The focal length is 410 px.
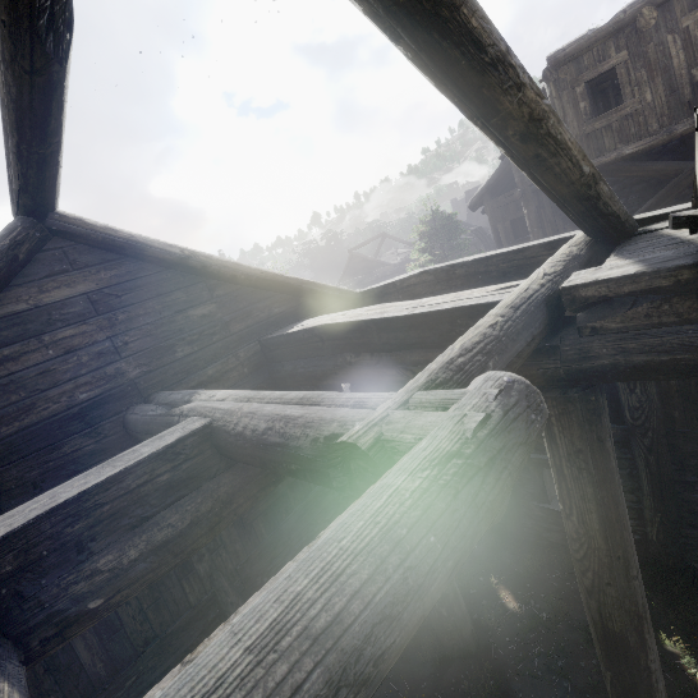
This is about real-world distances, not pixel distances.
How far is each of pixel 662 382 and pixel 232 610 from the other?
6.66m

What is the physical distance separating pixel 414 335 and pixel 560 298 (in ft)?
4.56

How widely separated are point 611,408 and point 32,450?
7.37 meters

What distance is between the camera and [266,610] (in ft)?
3.44

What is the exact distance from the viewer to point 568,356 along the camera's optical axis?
3.16m

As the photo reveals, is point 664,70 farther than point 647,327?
Yes

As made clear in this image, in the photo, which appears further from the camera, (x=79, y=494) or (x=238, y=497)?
(x=238, y=497)

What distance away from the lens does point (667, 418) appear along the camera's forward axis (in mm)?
5457

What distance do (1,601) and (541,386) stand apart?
3983mm

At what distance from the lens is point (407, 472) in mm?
1433

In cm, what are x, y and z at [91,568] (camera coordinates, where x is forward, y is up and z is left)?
(256, -135, 159)

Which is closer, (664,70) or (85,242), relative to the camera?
(85,242)

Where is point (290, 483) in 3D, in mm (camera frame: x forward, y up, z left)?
(6821, -2234, 962)

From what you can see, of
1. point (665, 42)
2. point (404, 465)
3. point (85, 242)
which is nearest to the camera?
point (404, 465)

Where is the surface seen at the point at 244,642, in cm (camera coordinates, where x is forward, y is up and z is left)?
(98, -70, 25)

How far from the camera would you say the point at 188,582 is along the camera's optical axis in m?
5.60

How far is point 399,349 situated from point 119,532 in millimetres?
2932

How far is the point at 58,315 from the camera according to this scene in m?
4.82

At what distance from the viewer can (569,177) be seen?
3.38 meters

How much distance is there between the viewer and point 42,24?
2503 millimetres

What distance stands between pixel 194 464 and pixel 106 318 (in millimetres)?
3113

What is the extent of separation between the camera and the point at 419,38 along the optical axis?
225 cm

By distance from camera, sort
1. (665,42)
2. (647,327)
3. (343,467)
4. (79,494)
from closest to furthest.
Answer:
(343,467) → (79,494) → (647,327) → (665,42)
